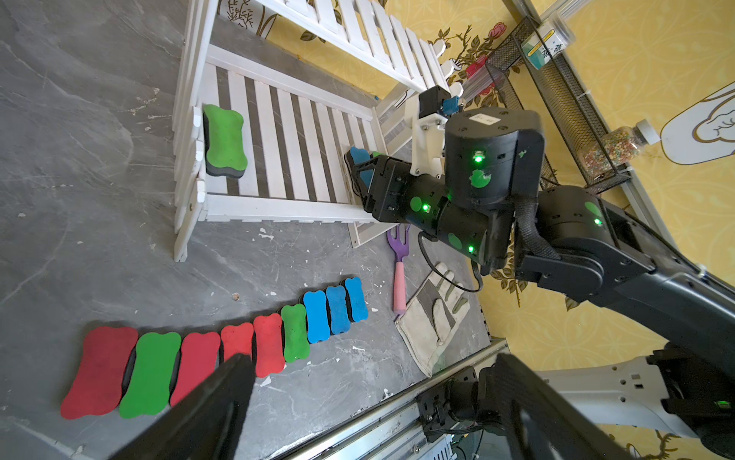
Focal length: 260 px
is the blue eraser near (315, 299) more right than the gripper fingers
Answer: no
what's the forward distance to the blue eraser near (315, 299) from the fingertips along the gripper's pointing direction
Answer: That'd be 25.0 centimeters.
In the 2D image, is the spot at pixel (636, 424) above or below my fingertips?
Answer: The spot at pixel (636, 424) appears below the fingertips in the 2D image.
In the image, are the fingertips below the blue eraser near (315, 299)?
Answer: Yes.
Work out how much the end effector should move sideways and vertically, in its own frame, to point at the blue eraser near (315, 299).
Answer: Move the gripper 8.6 centimeters left and 19.8 centimeters down.
